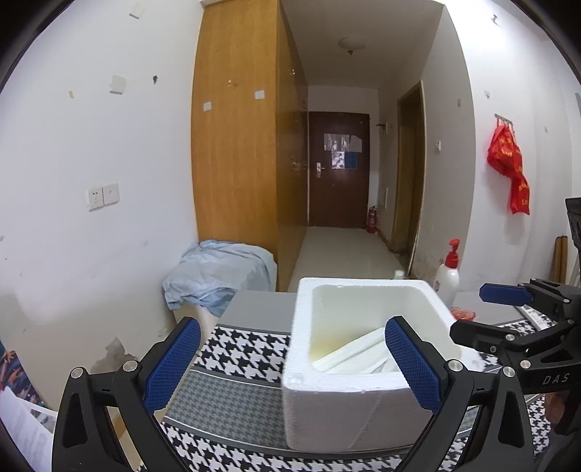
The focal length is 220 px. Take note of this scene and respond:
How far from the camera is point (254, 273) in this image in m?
1.230

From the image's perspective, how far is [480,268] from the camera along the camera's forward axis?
117.6 cm

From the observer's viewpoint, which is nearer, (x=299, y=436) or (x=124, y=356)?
(x=299, y=436)

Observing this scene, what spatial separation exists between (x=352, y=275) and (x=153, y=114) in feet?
7.078

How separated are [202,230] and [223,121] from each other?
30.15 inches

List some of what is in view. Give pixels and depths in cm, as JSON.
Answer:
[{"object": "blue cloth-covered bin", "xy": [217, 277], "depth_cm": 113.1}, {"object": "white foam box", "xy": [358, 378], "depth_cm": 14.1}, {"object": "houndstooth-patterned table", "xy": [236, 378], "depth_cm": 31.3}, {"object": "wooden wardrobe", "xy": [236, 145], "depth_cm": 125.1}]

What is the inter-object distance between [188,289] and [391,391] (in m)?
1.130

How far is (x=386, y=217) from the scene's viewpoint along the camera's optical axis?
3.043 metres

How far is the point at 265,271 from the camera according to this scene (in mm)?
1351

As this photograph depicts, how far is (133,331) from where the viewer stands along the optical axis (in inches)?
34.01

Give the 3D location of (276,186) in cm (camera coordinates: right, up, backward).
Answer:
(-9.8, 40.5, -132.1)

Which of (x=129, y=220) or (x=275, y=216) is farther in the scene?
(x=275, y=216)

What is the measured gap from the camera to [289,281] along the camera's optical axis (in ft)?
6.639

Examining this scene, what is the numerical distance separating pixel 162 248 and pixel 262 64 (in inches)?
50.63

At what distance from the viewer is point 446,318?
19.5cm

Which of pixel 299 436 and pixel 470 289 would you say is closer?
pixel 299 436

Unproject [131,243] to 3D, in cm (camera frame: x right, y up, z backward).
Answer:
(-77.3, 4.4, -87.2)

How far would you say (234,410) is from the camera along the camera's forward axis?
0.255m
